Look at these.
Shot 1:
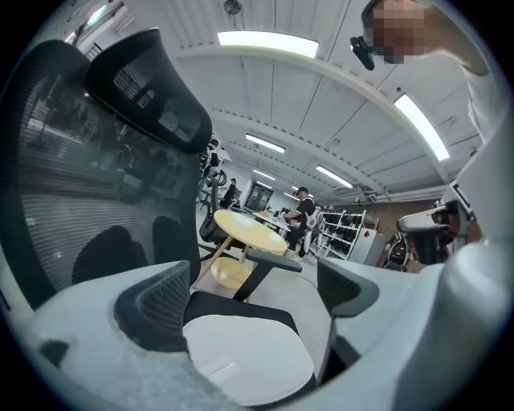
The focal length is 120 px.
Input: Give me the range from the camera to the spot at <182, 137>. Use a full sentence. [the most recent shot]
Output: The camera is separated from the spot at <182, 137> by 0.27 m.
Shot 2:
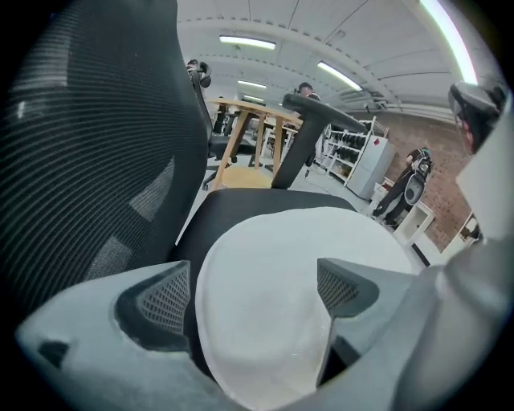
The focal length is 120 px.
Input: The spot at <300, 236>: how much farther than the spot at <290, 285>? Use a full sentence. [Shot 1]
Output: Depth-wise, the spot at <300, 236> exceeds the spot at <290, 285> by 0.40 m.
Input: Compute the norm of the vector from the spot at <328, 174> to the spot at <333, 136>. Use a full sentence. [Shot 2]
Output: Taking depth into account, the spot at <328, 174> and the spot at <333, 136> are 1.42 m apart.
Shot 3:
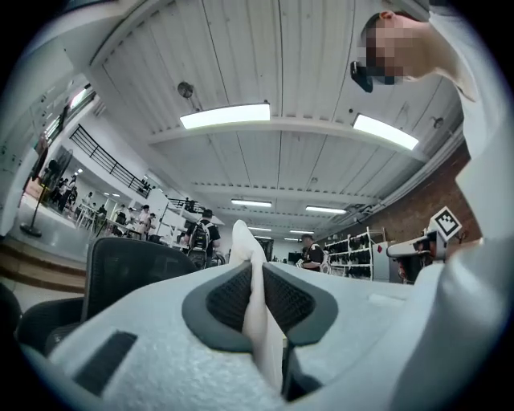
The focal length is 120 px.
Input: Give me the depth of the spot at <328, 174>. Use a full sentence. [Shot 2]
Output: The depth of the spot at <328, 174> is 3.50 m.
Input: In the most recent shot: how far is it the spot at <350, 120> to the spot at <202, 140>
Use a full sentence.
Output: The distance from the spot at <350, 120> to the spot at <202, 140> is 2.45 m.
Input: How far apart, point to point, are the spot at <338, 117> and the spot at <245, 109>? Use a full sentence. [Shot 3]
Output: Taking depth into account, the spot at <338, 117> and the spot at <245, 109> are 1.26 m apart.
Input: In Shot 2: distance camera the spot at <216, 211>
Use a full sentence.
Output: The distance between the lens and the spot at <216, 211> is 0.23 m.
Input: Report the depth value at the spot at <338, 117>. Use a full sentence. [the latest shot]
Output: Looking through the camera, the spot at <338, 117> is about 1.26 m away.
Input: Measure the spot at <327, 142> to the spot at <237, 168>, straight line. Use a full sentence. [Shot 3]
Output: Measured point to point, the spot at <327, 142> and the spot at <237, 168> are 1.88 m apart.
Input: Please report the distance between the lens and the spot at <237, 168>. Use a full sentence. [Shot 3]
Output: Relative to the camera, the spot at <237, 168> sits at a depth of 2.65 m.
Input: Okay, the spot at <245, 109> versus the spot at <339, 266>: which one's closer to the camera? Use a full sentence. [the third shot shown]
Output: When the spot at <245, 109> and the spot at <339, 266> are compared by distance to the camera, the closer is the spot at <245, 109>.
